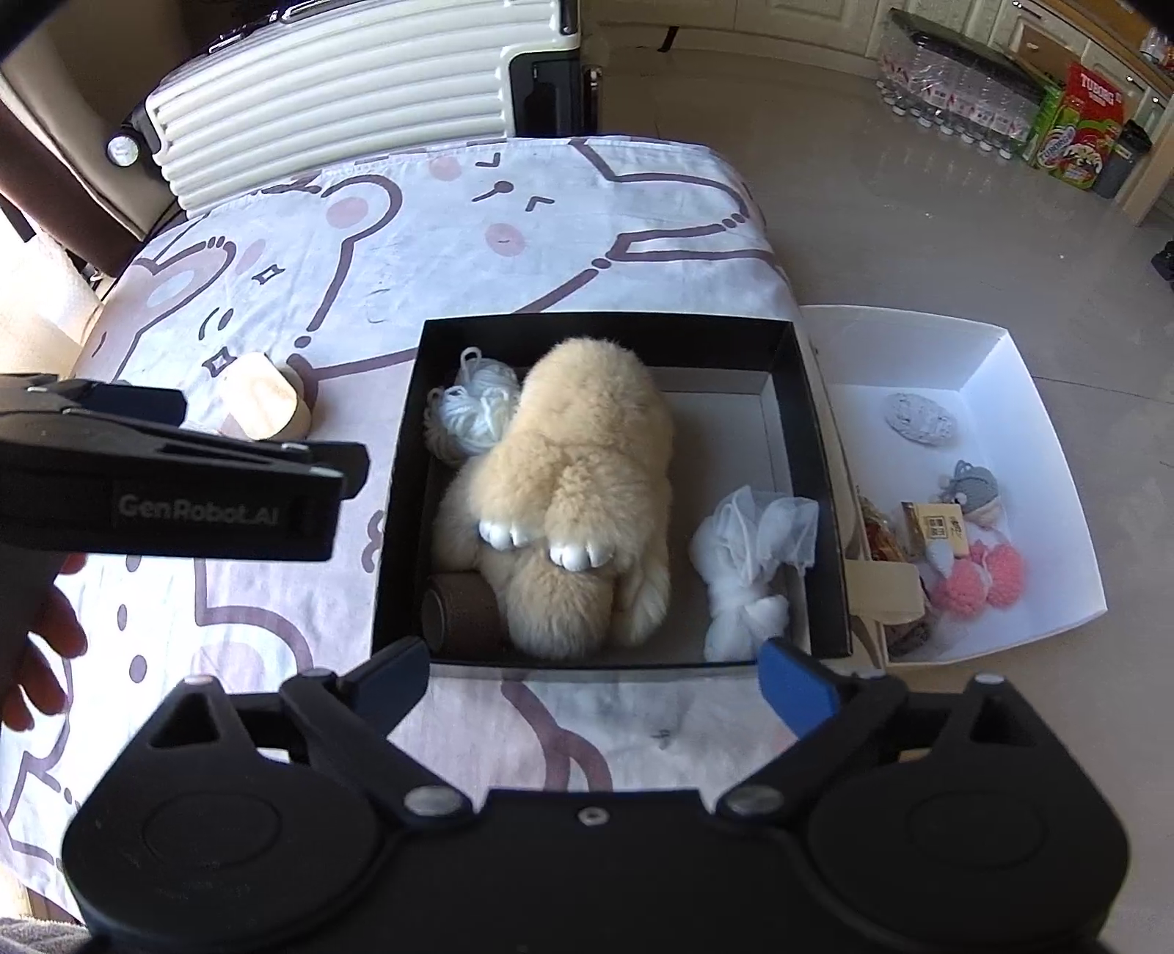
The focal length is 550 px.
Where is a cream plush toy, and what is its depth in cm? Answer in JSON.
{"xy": [560, 514], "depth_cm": 21.5}
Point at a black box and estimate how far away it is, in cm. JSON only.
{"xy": [731, 379], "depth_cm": 28.8}
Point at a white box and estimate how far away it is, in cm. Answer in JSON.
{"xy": [870, 352], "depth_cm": 46.8}
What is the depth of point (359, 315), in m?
0.33
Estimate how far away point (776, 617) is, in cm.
22.9
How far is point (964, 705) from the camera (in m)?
0.07
